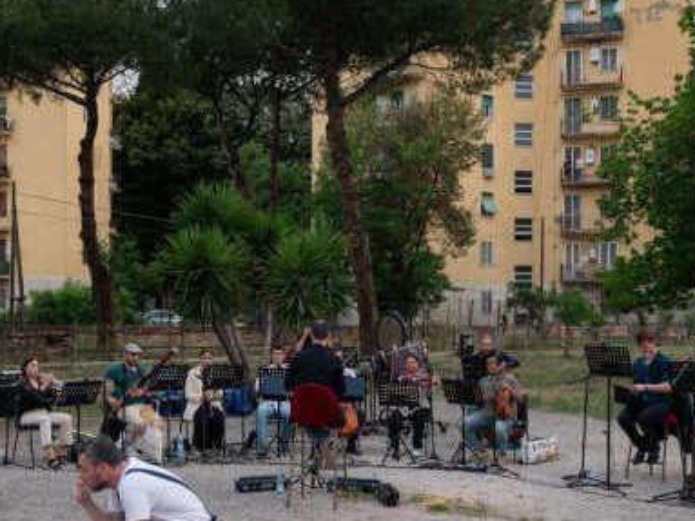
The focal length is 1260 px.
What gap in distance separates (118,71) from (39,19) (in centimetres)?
338

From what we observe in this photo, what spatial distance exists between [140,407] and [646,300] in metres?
17.4

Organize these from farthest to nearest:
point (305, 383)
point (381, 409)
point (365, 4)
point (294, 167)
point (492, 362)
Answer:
1. point (294, 167)
2. point (365, 4)
3. point (381, 409)
4. point (492, 362)
5. point (305, 383)

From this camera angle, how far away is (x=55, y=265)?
210ft

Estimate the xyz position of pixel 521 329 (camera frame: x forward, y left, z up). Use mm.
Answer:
(51926, -7088, -2812)

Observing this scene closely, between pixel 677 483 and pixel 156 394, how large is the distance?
6.58 m

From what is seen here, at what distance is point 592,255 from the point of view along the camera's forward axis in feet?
221

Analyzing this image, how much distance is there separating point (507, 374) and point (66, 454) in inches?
221

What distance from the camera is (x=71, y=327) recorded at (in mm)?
41983

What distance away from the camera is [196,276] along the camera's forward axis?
2070cm

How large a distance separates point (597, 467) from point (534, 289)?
1879 inches

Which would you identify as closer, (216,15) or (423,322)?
(216,15)

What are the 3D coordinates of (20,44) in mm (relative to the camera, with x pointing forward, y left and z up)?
(35849, 9350, 6188)

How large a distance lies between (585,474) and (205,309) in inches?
336

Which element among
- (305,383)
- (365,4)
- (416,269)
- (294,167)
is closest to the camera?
(305,383)

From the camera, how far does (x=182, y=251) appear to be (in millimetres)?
20736

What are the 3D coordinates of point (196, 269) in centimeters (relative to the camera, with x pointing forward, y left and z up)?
(2070, 248, -15)

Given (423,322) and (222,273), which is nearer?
(222,273)

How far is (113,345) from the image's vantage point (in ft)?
133

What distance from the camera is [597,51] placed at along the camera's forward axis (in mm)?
66817

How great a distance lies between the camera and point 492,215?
65848 mm

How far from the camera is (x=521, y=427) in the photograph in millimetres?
16081

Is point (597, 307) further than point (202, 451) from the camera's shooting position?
Yes
